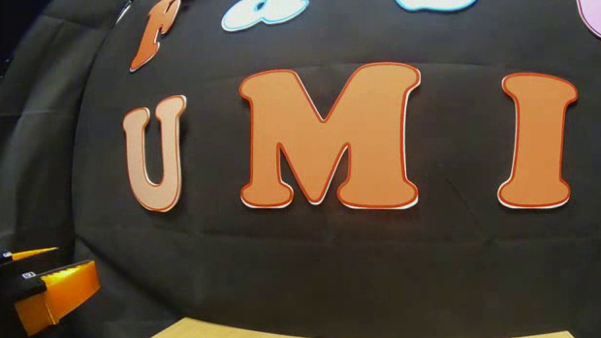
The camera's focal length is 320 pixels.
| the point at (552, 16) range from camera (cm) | 43.5 |
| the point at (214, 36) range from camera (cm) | 68.9 |
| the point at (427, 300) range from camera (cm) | 55.8 |
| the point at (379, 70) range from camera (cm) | 55.7 |
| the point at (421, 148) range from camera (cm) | 53.8 |
